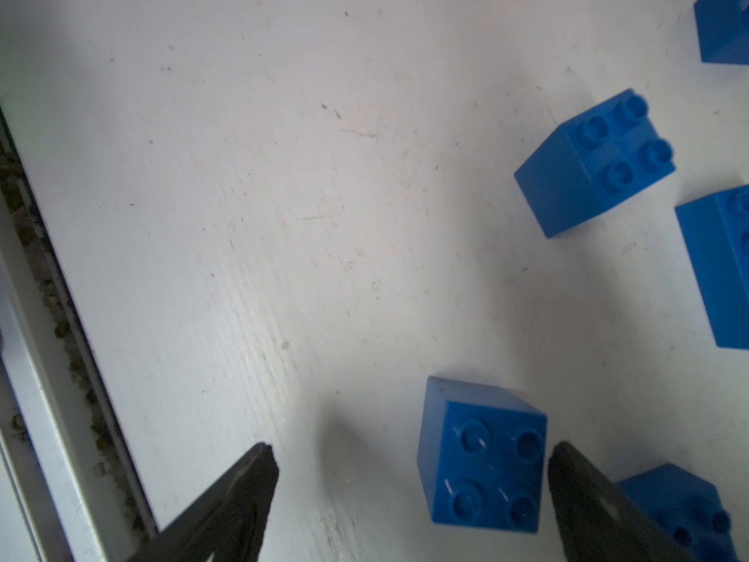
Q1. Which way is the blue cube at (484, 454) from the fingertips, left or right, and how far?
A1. The left-right offset of the blue cube at (484, 454) with respect to the end effector is 2.0 cm to the right.

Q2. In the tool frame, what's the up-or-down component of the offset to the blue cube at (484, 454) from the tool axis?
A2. For the arm to point straight at the blue cube at (484, 454), its up/down shift in the gripper's own frame is 0.5 cm up.

